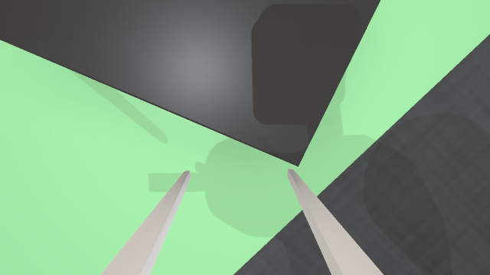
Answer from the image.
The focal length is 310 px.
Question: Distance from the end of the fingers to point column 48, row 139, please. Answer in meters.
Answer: It measures 0.098 meters.

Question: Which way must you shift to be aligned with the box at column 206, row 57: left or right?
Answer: Confirmed: left.

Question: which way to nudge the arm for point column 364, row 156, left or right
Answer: Right, no doubt.

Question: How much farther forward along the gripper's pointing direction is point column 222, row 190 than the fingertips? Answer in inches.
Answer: Roughly 0.6 inches.

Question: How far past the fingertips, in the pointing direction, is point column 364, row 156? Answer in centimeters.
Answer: Something like 1.4 centimeters.

